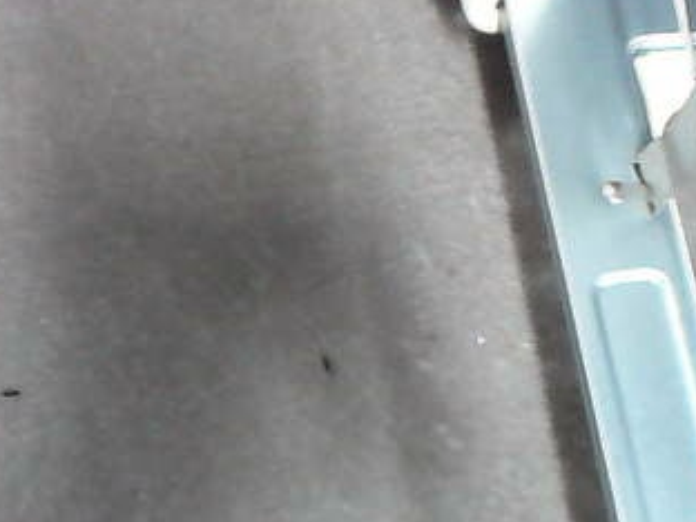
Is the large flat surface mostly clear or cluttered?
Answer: Mostly clear
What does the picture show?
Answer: A grey surface with a couple of small dark specks, beside a pale blue metallic piece on the right.
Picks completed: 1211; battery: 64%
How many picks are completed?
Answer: 1211 picks are completed.
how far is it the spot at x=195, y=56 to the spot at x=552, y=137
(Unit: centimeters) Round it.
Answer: 10 cm
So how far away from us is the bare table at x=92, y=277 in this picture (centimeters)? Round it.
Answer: 26 cm
